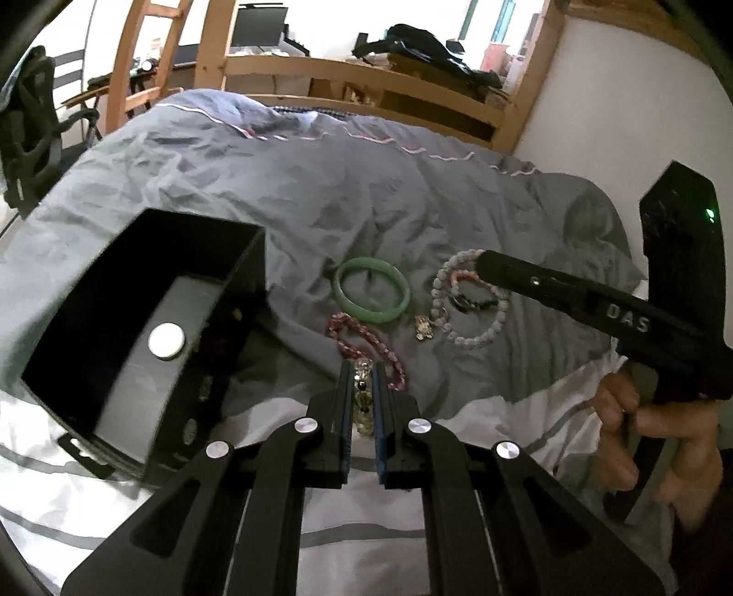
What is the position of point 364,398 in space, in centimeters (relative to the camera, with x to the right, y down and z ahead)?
(0.0, 3.9, 11.6)

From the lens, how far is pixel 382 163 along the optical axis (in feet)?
1.425

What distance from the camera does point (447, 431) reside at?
0.249 ft

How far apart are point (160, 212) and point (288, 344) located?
0.149m

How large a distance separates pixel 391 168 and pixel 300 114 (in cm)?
27.3

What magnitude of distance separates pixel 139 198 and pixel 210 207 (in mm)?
102

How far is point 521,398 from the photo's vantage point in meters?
0.223

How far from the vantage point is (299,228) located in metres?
0.281

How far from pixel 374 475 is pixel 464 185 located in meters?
0.487

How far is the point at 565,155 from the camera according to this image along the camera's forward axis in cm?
68.2

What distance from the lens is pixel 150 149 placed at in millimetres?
260

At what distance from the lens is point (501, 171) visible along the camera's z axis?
620mm

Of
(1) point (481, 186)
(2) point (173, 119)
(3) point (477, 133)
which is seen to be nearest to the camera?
(2) point (173, 119)

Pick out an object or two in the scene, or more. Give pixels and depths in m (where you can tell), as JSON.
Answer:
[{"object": "small gold charm", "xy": [423, 327], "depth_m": 0.256}, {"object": "white striped sheet", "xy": [495, 413], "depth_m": 0.180}, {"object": "green bangle", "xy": [371, 296]}, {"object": "open black jewelry box", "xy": [151, 339], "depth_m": 0.169}, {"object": "dark pink bead bracelet", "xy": [367, 342]}]

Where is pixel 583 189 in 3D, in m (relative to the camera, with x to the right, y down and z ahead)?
(0.528, -0.278, 0.485)

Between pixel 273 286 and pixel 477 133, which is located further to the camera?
pixel 477 133

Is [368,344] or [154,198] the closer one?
[368,344]

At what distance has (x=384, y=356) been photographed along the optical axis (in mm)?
226
